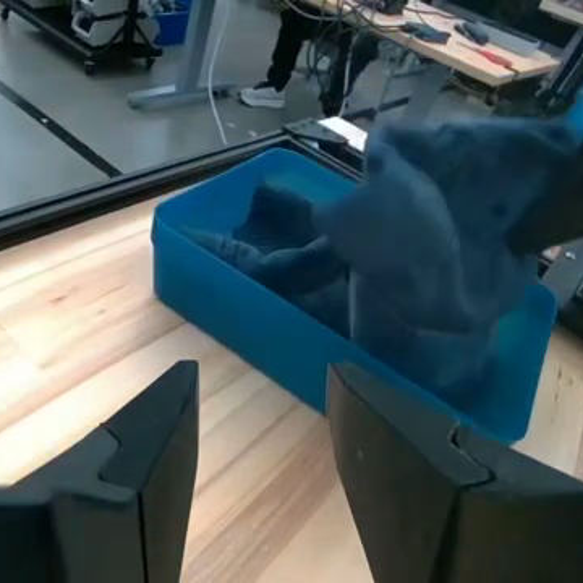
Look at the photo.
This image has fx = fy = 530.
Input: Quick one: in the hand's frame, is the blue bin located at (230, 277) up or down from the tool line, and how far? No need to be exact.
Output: The gripper should go 4cm down.
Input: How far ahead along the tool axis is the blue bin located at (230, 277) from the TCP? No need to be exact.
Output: 21cm ahead.
